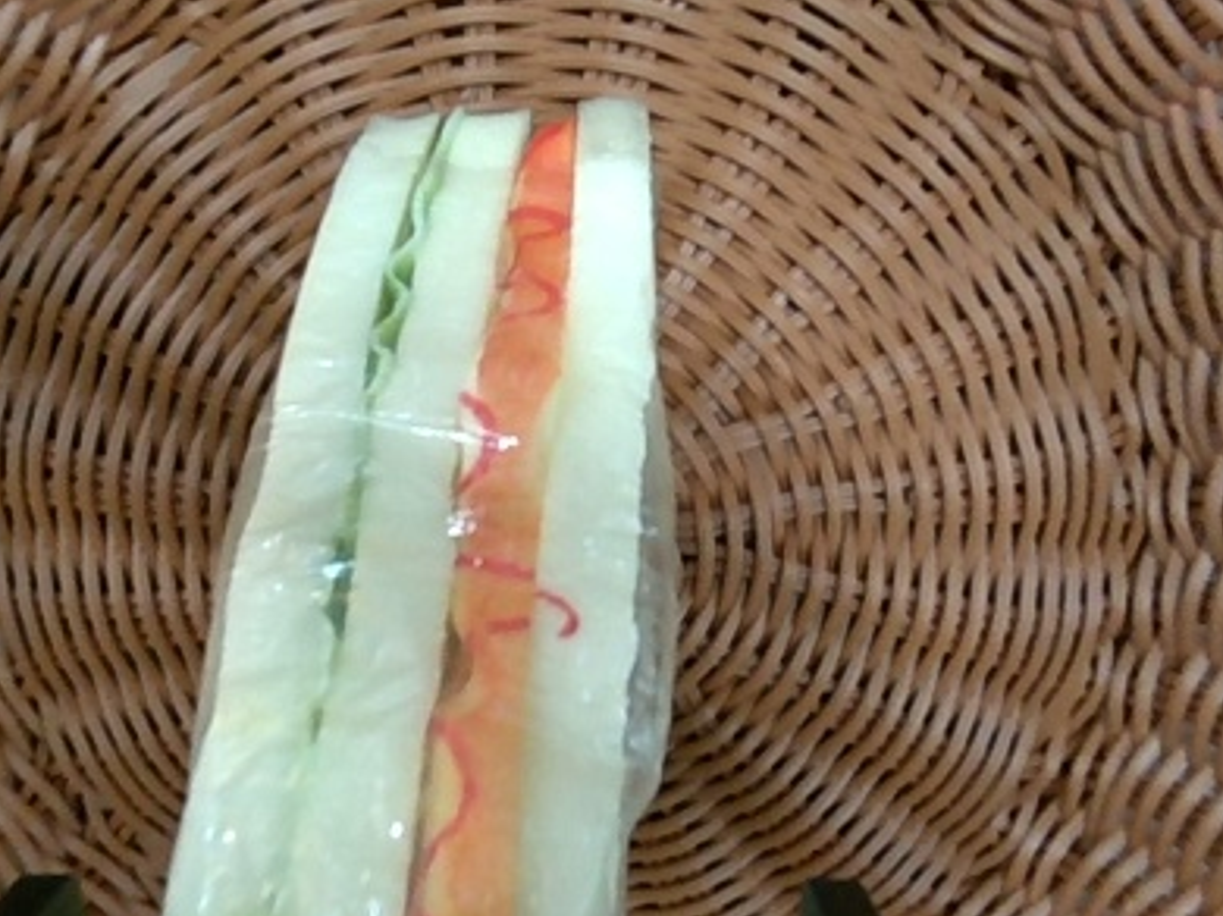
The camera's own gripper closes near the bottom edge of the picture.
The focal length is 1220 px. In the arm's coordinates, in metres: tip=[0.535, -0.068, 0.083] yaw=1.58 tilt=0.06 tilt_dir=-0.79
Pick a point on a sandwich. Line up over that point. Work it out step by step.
Sandwich: pixel (424, 682)
Where the gripper would land: (451, 898)
Offset right in the picture ≈ 0.000 m
Offset up in the picture ≈ 0.037 m
Picture right, in the arm's axes = (cos(yaw), sin(yaw)) = (cos(1.58), sin(1.58)) = (-0.009, 1.000)
Picture up, in the arm's axes = (-sin(yaw), cos(yaw)) = (-1.000, -0.009)
Move = offset right × picture right + offset up × picture up = 0.000 × (-0.009, 1.000) + 0.037 × (-1.000, -0.009) = (-0.037, 0.000) m
Goal = tip + move = (0.535, -0.068) + (-0.037, 0.000) = (0.498, -0.068) m
Length of the move = √((-0.037)² + 0.000²) = 0.037 m
Lined up before the move (within 0.02 m)? 0.037 ≥ 0.02, so no
